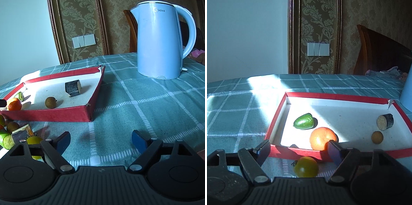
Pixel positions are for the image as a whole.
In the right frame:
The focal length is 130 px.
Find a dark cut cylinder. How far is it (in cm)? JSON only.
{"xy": [385, 121], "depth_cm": 24.1}
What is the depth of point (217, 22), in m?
0.507
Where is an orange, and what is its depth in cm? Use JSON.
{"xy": [322, 138], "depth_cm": 20.0}
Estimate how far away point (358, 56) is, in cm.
103.4
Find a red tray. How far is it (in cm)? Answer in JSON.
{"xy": [404, 116], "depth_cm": 25.6}
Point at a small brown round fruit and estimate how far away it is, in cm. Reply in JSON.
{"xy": [377, 137], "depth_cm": 21.5}
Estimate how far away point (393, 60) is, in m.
1.129
